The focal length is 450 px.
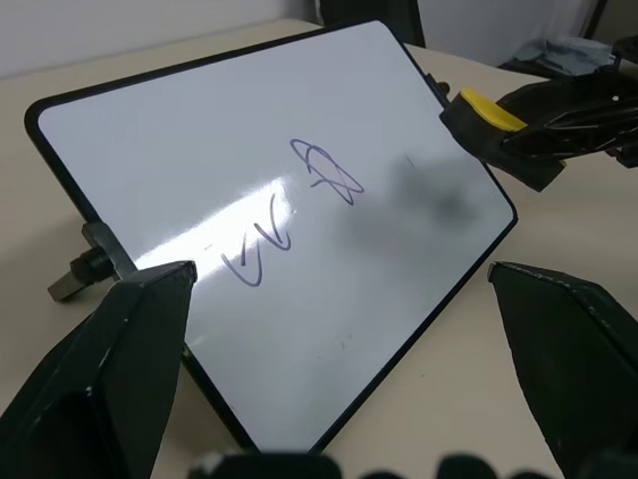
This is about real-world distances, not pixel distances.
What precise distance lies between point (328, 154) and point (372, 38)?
0.132m

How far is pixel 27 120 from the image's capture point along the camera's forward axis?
0.193 meters

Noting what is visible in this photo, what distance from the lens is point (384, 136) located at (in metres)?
0.315

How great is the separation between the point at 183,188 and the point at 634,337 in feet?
0.641

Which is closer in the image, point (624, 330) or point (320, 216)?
point (624, 330)

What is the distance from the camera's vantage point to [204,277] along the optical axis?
0.210 m

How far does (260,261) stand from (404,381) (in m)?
0.109

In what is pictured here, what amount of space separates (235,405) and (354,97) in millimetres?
219

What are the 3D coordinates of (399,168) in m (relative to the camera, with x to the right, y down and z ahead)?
(0.055, -0.049, 0.311)

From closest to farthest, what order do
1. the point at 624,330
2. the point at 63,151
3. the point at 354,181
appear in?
1. the point at 624,330
2. the point at 63,151
3. the point at 354,181

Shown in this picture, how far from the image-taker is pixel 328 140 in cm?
28.4

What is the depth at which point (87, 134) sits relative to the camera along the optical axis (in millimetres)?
205

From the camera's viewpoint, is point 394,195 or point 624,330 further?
point 394,195

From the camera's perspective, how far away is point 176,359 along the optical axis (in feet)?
0.293

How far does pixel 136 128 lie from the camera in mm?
219

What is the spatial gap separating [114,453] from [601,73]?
0.850 ft

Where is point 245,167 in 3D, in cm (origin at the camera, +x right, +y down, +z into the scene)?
(-4.0, -3.9, 24.3)

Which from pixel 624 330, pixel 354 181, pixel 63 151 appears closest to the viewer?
pixel 624 330

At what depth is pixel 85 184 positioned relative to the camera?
0.644 feet

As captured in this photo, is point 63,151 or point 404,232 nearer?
point 63,151

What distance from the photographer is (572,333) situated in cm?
7.5

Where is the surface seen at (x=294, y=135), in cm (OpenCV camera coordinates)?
(-1.5, -6.3, 27.0)

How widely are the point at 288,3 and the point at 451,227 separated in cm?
85.6
